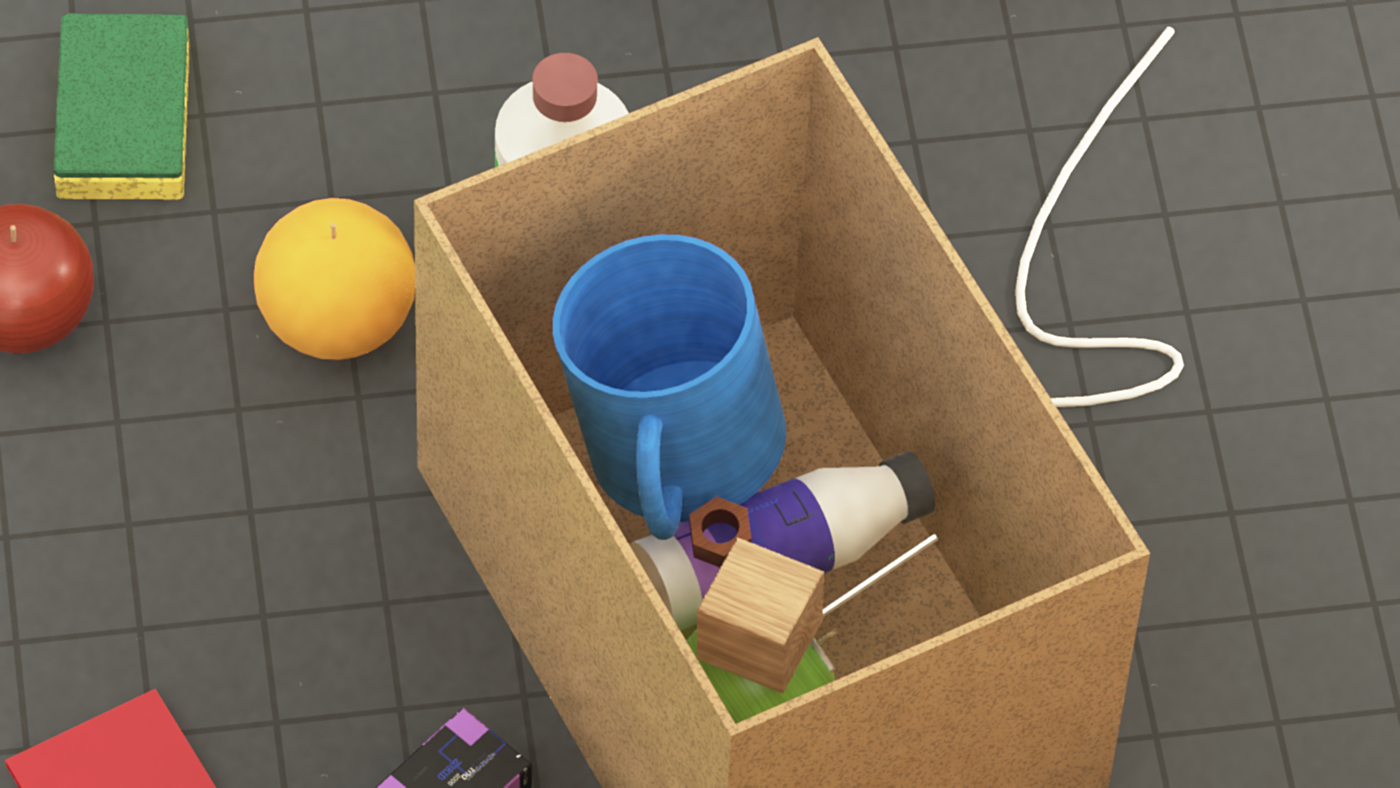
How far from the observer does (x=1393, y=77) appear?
305.1cm

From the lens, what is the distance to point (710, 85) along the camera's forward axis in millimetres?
2765

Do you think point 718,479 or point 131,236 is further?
point 131,236

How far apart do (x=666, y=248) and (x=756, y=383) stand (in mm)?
74

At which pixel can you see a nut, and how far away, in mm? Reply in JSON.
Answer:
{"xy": [713, 516], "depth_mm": 2756}

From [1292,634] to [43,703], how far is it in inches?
22.60

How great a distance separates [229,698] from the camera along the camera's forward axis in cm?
284.1

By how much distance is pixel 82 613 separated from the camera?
2863mm

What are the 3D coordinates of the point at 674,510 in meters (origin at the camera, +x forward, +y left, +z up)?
(2.744, 0.011, -0.051)

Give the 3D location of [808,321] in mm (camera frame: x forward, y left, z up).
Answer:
(2941, -51, 34)

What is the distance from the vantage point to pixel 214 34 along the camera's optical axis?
3043mm

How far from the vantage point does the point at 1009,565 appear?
2806mm

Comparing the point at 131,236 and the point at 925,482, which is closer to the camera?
the point at 925,482

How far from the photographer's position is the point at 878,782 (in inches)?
105.93

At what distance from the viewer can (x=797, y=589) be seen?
269.2cm

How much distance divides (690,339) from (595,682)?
0.165 m

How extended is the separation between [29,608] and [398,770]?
204mm
